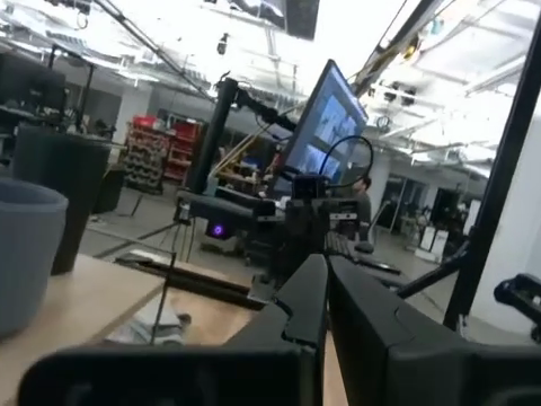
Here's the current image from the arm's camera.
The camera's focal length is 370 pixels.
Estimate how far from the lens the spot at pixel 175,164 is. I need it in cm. 496 cm, roughly.
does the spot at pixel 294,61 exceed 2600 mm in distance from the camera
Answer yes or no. yes
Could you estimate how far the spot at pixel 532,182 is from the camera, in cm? It's about 351 cm away.
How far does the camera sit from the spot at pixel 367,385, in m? Looks like 0.07 m.
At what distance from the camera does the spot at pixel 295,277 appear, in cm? Estimated at 9 cm.
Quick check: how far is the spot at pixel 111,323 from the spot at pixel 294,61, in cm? Roughly 496 cm.
